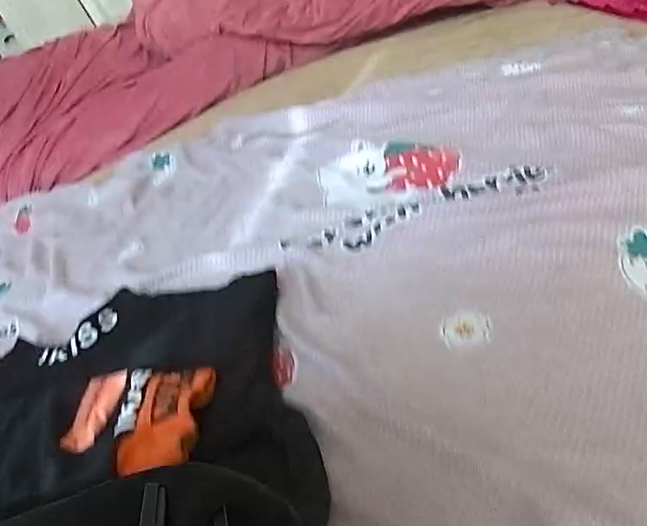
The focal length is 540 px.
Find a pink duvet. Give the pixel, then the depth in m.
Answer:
(188, 51), 1.109 m

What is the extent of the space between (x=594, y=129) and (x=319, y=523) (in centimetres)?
45.3

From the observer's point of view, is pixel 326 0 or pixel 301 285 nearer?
pixel 301 285

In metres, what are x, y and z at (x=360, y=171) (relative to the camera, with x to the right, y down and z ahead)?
(0.042, -0.096, 0.560)

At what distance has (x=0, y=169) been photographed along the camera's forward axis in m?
1.02

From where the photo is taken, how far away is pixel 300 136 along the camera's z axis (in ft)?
2.27

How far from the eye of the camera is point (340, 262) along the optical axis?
0.43 meters

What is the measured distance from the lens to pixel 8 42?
2685mm

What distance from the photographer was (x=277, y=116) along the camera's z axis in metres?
0.72

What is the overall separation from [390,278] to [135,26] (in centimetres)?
122.5

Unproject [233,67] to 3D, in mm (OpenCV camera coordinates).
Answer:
(-171, -425, 1090)

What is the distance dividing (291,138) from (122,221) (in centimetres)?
25.0

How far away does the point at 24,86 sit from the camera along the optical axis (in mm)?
1063

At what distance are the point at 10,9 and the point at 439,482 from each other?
2.92 metres

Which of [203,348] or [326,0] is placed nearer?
[203,348]

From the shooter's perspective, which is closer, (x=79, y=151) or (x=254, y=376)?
(x=254, y=376)

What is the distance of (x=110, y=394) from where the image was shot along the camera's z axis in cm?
36.7

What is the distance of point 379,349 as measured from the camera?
33.9 centimetres
